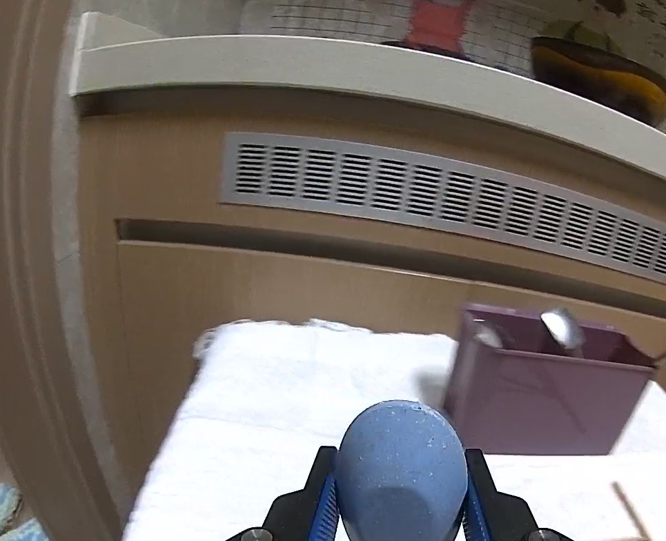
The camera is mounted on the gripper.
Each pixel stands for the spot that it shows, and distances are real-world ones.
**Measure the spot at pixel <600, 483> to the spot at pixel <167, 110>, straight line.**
It comes to 0.587 m.

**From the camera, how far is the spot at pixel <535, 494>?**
Roughly 0.277 m.

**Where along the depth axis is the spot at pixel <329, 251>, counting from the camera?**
0.487 m or so.

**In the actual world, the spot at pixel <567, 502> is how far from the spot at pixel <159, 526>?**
~0.314 m

